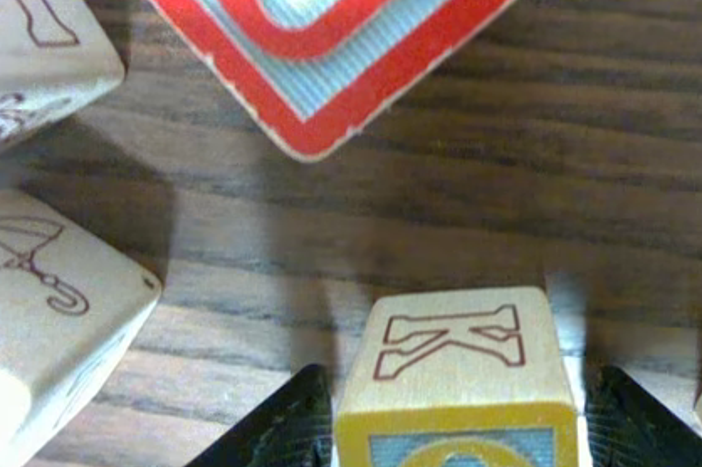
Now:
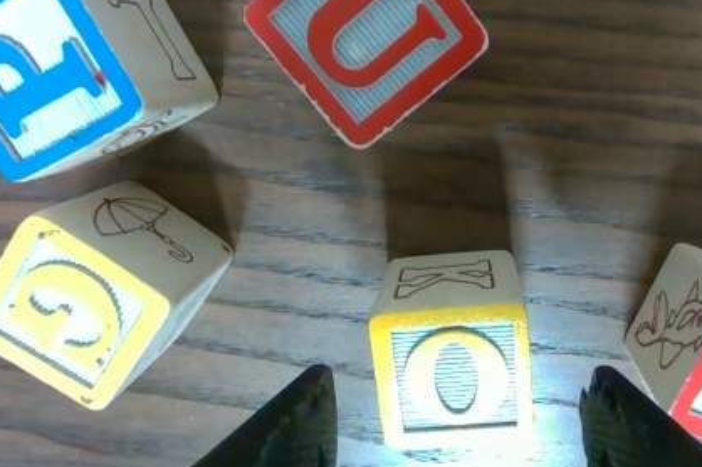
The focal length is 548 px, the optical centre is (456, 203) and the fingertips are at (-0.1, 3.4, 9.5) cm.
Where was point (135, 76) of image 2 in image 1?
out of view
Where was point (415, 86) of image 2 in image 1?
[400, 56]
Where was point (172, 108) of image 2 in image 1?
[22, 90]
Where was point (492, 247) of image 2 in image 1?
[518, 282]
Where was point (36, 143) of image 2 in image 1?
out of view
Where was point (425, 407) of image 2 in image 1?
out of view
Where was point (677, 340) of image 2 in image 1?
out of view
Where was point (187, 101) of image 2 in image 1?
[57, 79]
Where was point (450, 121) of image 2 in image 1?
[459, 105]
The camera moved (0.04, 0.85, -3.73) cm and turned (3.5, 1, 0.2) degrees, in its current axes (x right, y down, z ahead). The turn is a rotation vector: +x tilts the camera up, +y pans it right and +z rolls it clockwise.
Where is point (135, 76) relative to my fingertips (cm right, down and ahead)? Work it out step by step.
Match in image 1: out of view, so can't triangulate
Estimated depth ≈ 9.2 cm
Right of the camera = (x - centre x) * depth / focal length = (135 - 456) * 9.2 / 548 = -5.4 cm
Down from the camera = (y - centre y) * depth / focal length = (76 - 203) * 9.2 / 548 = -2.1 cm
From the fingertips = (right, down, depth) - fingertips = (-5.4, -2.1, 9.2) - (-0.1, 3.4, 9.5) = (-5.3, -5.5, -0.3) cm
Between the fingers? no
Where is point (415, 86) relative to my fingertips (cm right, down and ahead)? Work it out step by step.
Match in image 1: (400, 56)
Lens distortion: small
Corrected for the turn = (400, 56) rotated by (-3.5, -1, -0.2) degrees = (391, 91)
Disparity in x = 391 - 415 = -24 px
Pixels from centre = 391 - 456 = -65 px
Depth = (focal length * move right - pixels from centre * move ahead) / disparity = (548 * 0.04 - (-65) * (-3.73)) / (-24) = (21.92 - 242.45) / (-24) = -220.53 / (-24) = 9.2 cm
Right of the camera = (x - centre x) * depth / focal length = (415 - 456) * 9.2 / 548 = -0.7 cm
Down from the camera = (y - centre y) * depth / focal length = (86 - 203) * 9.2 / 548 = -2.0 cm
From the fingertips = (right, down, depth) - fingertips = (-0.7, -2.0, 9.2) - (-0.1, 3.4, 9.5) = (-0.6, -5.4, -0.3) cm
Between the fingers? no
